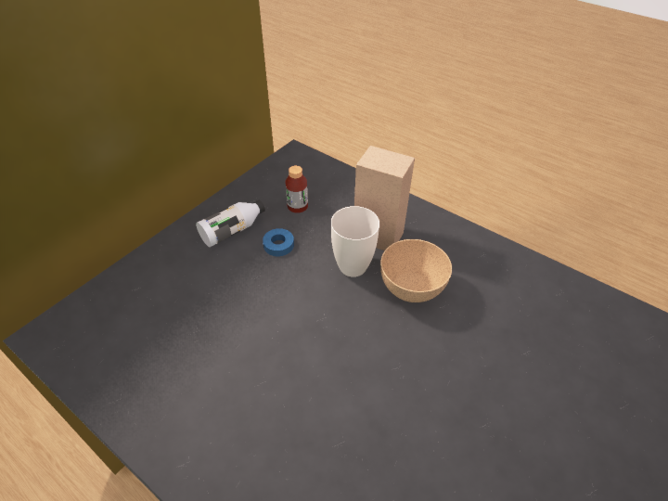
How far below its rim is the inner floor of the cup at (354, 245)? Roughly 0.128 m
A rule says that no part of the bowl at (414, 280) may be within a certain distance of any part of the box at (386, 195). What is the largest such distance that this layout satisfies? Roughly 0.033 m
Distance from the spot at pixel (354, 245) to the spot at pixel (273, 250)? Roughly 0.212 m
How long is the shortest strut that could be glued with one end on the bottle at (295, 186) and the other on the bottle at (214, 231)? Roughly 0.060 m
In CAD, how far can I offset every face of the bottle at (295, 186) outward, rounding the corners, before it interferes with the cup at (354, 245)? Roughly 0.163 m
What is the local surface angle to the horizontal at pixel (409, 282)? Roughly 0°
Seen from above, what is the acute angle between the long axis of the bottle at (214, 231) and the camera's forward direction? Roughly 50°
